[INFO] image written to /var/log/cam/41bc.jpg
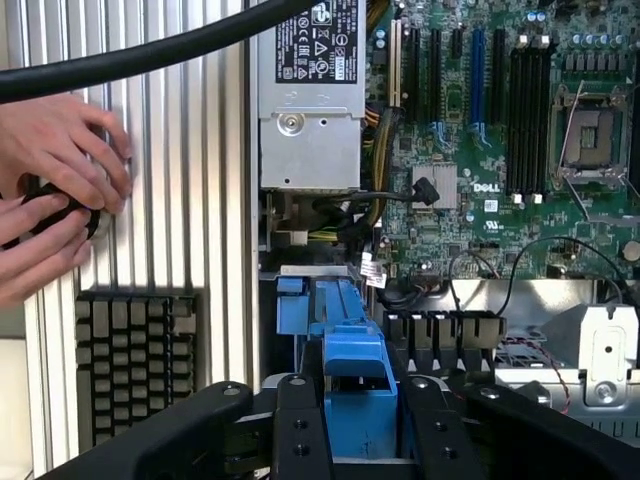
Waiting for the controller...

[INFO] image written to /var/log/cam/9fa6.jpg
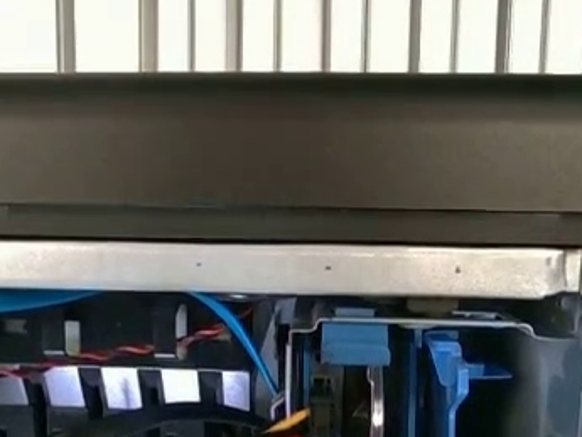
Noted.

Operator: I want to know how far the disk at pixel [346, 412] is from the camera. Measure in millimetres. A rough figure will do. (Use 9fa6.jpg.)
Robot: approx. 167 mm
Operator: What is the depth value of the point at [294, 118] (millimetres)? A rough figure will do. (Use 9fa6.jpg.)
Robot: approx. 146 mm
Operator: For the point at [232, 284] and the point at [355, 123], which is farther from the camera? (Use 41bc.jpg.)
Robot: the point at [232, 284]
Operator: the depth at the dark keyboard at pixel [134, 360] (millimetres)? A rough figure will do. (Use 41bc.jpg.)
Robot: approx. 396 mm
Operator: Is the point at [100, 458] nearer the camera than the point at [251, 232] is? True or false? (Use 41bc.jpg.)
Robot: true
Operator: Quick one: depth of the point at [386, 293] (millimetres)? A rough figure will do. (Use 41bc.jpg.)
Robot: approx. 408 mm
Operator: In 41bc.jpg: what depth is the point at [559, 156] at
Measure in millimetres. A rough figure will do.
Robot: approx. 393 mm
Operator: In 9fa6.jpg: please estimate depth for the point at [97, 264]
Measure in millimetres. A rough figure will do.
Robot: approx. 147 mm
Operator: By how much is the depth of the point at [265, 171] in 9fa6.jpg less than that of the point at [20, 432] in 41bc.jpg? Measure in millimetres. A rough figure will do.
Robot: 381 mm
